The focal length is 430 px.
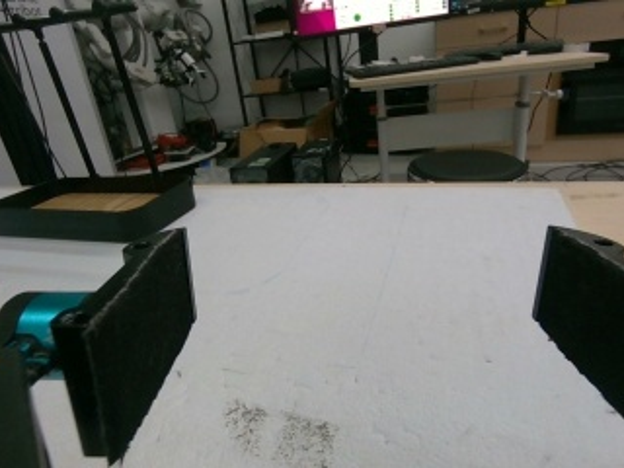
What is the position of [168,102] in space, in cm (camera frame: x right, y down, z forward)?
(-104.7, -96.5, 311.3)

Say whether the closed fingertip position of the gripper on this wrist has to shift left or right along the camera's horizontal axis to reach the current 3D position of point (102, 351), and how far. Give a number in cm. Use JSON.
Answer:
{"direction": "left", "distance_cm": 4.3}

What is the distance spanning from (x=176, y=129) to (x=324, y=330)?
326.1cm

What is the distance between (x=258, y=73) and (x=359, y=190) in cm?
303.7

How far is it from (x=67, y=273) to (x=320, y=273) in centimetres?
20.2

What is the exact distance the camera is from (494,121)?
1.811m

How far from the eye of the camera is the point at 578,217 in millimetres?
352

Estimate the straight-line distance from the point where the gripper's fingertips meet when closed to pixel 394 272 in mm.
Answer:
168

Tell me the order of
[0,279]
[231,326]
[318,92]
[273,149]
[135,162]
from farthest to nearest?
[318,92] → [135,162] → [273,149] → [0,279] → [231,326]

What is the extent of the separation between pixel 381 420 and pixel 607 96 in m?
2.611

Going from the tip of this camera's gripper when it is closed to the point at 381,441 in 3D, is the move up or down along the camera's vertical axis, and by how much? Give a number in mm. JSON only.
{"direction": "down", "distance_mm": 73}

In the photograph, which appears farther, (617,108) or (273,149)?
(617,108)

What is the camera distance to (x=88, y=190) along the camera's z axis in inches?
19.39

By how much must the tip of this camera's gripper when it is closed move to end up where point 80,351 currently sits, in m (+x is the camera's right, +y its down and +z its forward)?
(-0.044, 0.011, -0.050)

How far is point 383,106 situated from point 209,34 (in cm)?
188.2

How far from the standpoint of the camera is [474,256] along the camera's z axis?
0.911 feet

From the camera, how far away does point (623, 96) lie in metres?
2.134

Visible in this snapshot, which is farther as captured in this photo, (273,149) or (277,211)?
(273,149)

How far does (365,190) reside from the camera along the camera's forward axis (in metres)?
0.420

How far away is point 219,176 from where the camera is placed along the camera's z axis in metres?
2.691

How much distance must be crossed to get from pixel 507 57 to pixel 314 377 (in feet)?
5.383

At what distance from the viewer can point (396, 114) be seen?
2667mm

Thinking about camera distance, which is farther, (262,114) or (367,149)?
(262,114)

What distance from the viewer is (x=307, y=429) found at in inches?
6.73

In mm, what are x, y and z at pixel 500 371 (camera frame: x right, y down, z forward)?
(83, 61, 185)

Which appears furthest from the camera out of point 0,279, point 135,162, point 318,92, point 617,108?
point 318,92

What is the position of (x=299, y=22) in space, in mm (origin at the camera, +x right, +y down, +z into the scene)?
(-48, -822, 1640)
